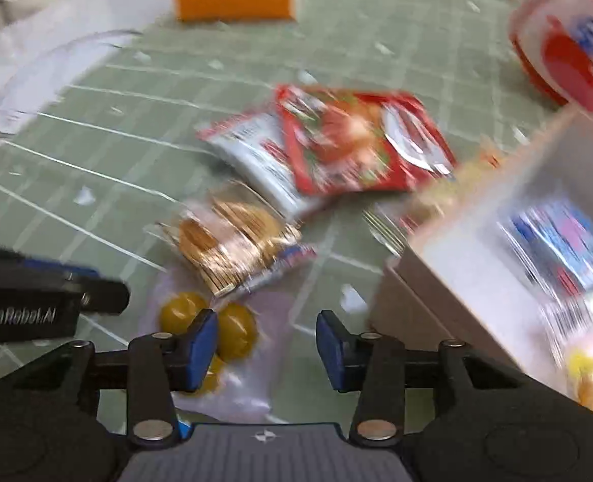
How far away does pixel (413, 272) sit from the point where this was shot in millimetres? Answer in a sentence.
From the viewpoint of this photo, pixel (413, 272) is 138mm away.
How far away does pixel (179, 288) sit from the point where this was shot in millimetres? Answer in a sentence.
From the viewpoint of this photo, pixel (179, 288) is 199mm away.
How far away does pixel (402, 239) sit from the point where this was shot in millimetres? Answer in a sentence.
From the viewpoint of this photo, pixel (402, 239) is 219mm away.
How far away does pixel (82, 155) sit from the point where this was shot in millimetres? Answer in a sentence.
From the viewpoint of this photo, pixel (82, 155) is 272mm away.
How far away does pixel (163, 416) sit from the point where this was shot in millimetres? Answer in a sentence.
From the viewpoint of this photo, pixel (163, 416) is 59mm away.
